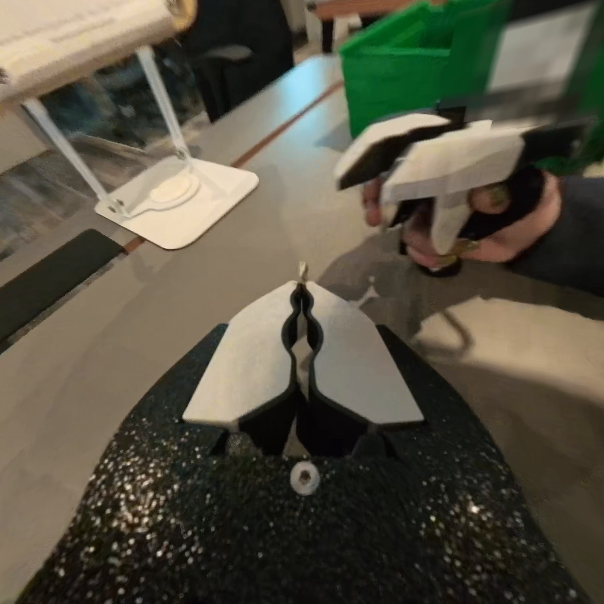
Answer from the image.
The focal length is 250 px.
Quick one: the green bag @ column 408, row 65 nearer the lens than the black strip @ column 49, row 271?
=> yes
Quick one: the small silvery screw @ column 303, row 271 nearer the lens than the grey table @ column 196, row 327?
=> yes
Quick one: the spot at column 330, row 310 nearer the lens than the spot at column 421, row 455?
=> no
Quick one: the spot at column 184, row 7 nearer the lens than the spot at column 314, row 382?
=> no
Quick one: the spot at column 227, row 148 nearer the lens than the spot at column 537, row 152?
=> no
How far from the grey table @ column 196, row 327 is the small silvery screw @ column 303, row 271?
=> 0.116 meters
